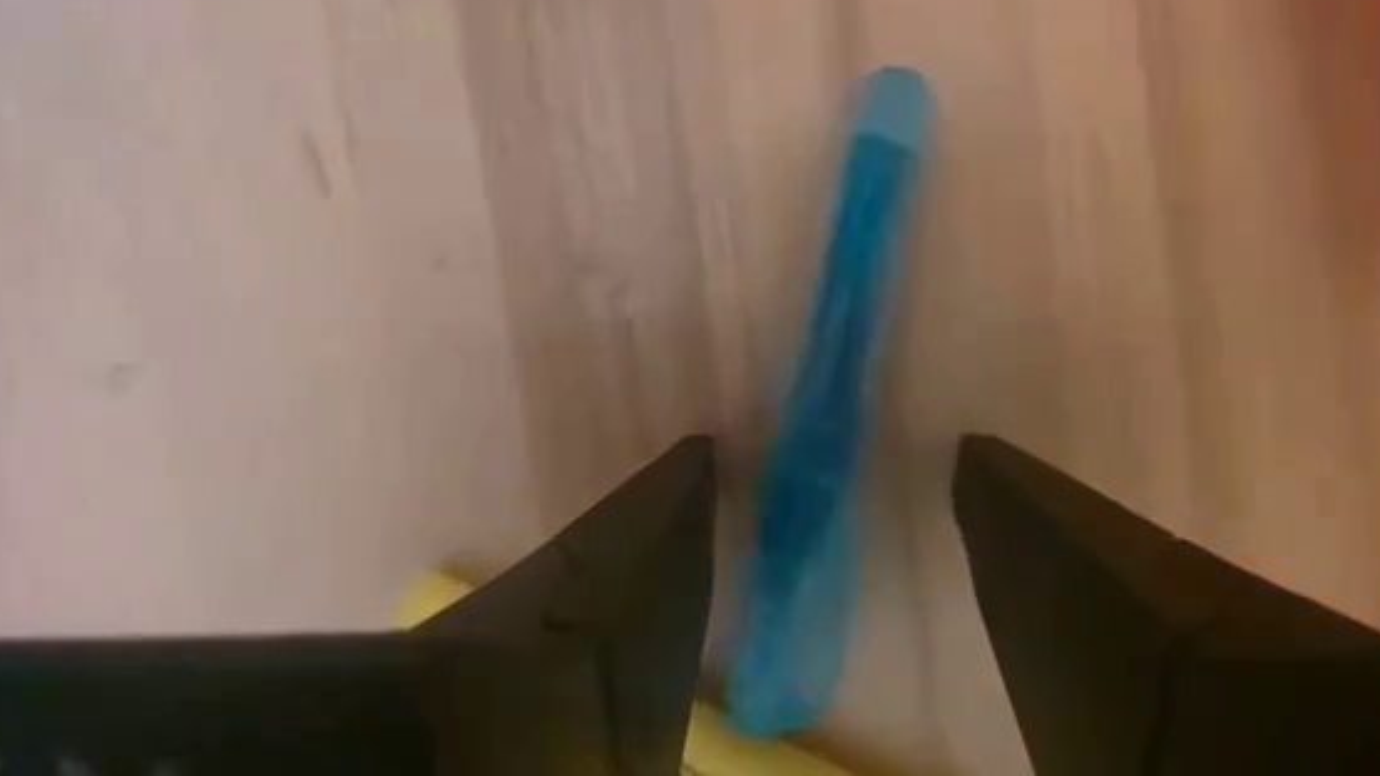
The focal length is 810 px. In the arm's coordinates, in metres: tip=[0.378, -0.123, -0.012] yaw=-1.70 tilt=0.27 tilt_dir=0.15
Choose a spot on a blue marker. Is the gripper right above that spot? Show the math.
Blue marker: pixel (834, 389)
Going straight down, the gripper lands at: (846, 469)
Error right in the image: about -0.003 m
Error up in the image: about 0.012 m
Image right, in the arm's axes = (cos(yaw), sin(yaw)) = (cos(-1.70), sin(-1.70)) = (-0.129, -0.992)
Image up, in the arm's axes = (-sin(yaw), cos(yaw)) = (0.992, -0.129)
Move = error right * image right + error up * image up = -0.003 * (-0.129, -0.992) + 0.012 * (0.992, -0.129) = (0.012, 0.001) m
New position = tip + move = (0.378, -0.123) + (0.012, 0.001) = (0.390, -0.122) m
Distance to move = sqrt(0.012^2 + 0.001^2) = 0.012 m
Lined up (within 0.02 m)? 0.012 < 0.02, so yes
